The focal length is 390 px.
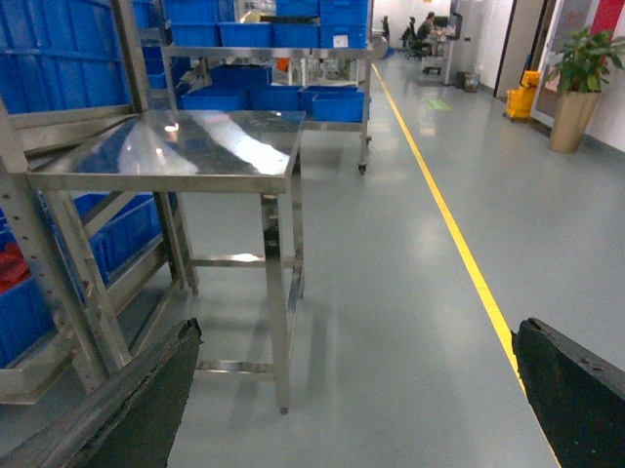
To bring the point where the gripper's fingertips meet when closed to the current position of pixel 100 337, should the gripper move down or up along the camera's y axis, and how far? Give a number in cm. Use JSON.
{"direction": "down", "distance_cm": 23.9}

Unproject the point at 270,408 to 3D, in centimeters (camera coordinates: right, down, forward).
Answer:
(-15.2, 51.7, 122.4)

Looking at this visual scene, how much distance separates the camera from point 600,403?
2.90 inches

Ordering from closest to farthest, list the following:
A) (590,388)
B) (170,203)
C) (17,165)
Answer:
(590,388) → (17,165) → (170,203)

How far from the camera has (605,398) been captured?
7.3 cm

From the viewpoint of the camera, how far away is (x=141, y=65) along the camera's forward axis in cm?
126.9

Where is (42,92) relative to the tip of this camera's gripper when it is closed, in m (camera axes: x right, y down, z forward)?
(-0.735, -0.421, 0.926)

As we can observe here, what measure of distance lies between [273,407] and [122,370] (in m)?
1.26

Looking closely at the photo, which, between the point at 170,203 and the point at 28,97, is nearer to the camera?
the point at 28,97

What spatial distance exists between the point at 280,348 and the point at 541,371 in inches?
39.58

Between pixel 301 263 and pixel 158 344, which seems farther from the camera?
pixel 301 263

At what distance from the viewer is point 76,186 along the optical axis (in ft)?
2.66

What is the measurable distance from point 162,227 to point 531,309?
5.123 ft

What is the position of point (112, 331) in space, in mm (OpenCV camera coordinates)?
(-556, 239, 1057)

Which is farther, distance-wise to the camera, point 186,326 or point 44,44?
point 44,44

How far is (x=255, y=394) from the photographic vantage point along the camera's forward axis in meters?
1.27

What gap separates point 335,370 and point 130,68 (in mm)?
1206

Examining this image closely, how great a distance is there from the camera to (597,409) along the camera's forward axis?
0.07 meters

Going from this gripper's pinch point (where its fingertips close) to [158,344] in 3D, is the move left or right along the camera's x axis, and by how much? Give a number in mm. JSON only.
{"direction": "left", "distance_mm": 44}

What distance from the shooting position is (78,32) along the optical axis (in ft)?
3.60

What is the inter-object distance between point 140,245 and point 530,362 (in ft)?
5.35

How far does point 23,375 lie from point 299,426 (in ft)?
2.35

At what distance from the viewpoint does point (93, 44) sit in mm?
1161

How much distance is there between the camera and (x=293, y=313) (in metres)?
1.32

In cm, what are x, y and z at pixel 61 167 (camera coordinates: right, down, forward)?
(-55.2, -16.3, 83.7)

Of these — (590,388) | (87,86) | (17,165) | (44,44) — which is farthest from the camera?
(87,86)

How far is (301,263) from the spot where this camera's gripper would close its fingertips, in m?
1.47
